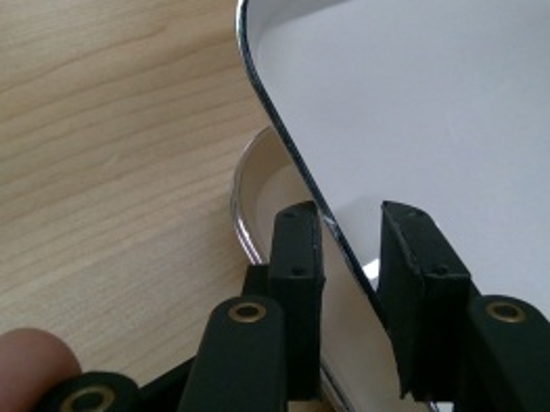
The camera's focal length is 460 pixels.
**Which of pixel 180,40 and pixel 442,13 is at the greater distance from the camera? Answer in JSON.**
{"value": "pixel 180,40"}

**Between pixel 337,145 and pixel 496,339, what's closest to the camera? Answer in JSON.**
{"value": "pixel 496,339"}

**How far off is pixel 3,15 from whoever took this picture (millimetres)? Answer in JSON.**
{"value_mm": 178}

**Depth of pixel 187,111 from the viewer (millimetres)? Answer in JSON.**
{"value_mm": 174}

